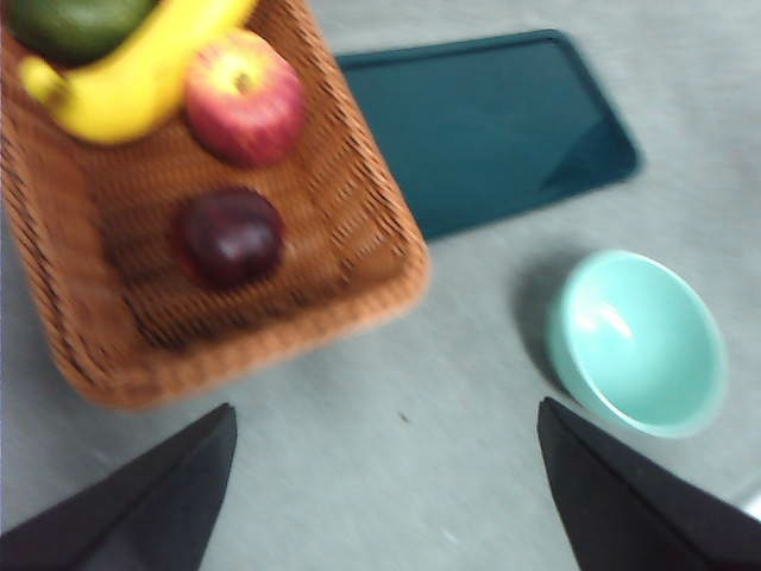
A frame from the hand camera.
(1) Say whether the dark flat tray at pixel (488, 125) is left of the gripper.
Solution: no
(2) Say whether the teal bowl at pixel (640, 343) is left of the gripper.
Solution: no
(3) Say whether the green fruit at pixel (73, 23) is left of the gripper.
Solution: yes
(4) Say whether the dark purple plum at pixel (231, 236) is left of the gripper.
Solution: yes
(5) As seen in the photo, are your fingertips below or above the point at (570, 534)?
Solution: above
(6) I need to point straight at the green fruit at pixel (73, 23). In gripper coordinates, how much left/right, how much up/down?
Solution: 18.3 cm left; 10.4 cm up
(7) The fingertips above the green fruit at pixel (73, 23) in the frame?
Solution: no
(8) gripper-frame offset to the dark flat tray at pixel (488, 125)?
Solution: 8.1 cm right; 3.9 cm up; 36.3 cm forward
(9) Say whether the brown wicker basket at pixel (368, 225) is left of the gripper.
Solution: yes
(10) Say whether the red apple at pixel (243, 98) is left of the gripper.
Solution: yes
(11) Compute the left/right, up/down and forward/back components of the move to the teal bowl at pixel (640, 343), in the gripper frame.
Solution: 19.1 cm right; 11.5 cm down; 26.9 cm forward
